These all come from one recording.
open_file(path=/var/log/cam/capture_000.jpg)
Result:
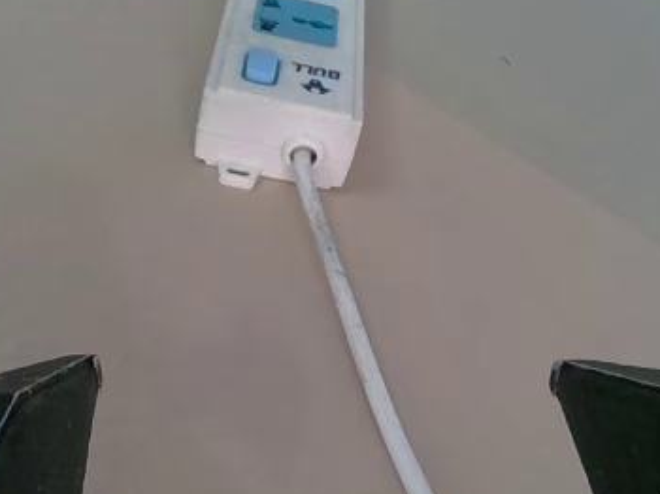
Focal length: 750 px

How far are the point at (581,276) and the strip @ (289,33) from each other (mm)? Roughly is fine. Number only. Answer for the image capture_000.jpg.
147
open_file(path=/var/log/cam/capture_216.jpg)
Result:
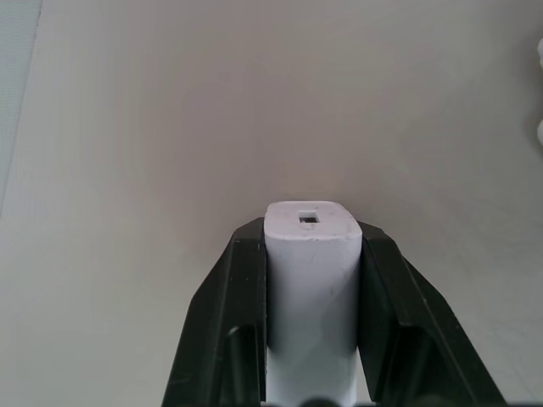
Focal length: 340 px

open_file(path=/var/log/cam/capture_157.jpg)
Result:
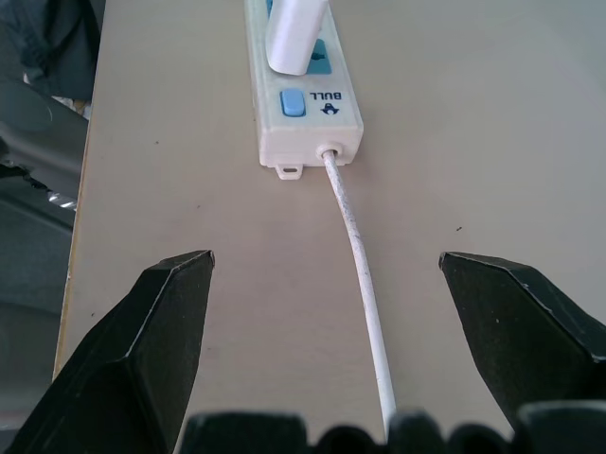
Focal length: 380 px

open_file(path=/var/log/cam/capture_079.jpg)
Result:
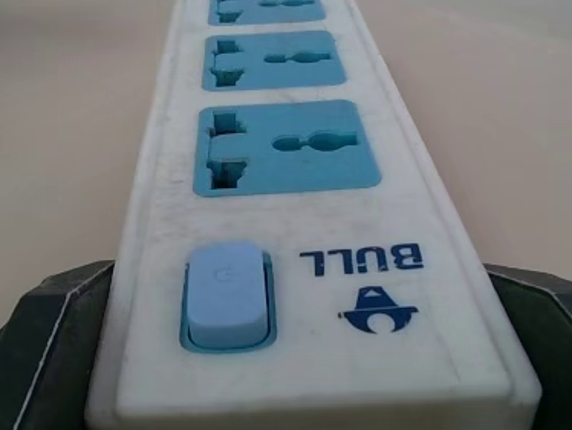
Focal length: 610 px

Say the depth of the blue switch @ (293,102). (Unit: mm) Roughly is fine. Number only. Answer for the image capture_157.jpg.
203
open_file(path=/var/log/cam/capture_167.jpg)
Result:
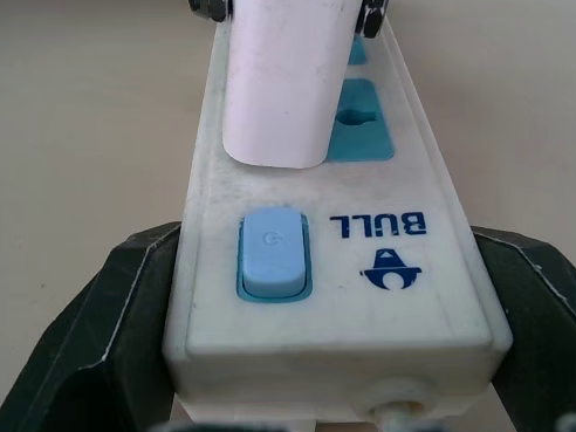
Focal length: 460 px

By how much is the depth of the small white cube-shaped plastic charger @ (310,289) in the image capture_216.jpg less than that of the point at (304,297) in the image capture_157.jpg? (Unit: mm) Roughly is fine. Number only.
125
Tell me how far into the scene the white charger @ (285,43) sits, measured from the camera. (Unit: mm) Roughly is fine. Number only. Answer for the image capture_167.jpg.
80
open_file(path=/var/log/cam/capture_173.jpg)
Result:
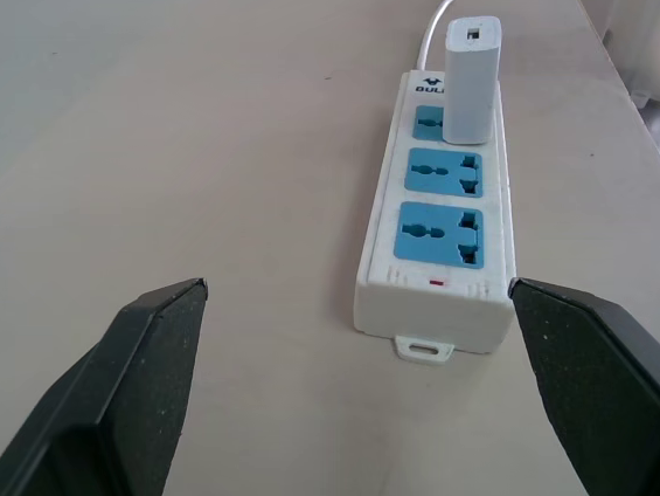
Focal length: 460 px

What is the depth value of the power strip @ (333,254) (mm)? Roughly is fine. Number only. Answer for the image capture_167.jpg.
85
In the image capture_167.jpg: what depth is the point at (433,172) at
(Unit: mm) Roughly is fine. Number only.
100
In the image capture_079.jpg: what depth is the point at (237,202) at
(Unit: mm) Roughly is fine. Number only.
98
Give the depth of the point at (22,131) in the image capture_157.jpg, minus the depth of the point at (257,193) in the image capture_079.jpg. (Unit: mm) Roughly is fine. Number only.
271
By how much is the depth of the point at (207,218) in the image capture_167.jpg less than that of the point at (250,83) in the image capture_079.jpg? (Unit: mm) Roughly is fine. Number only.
40
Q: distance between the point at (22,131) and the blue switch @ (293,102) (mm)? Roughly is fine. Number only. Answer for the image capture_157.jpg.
321
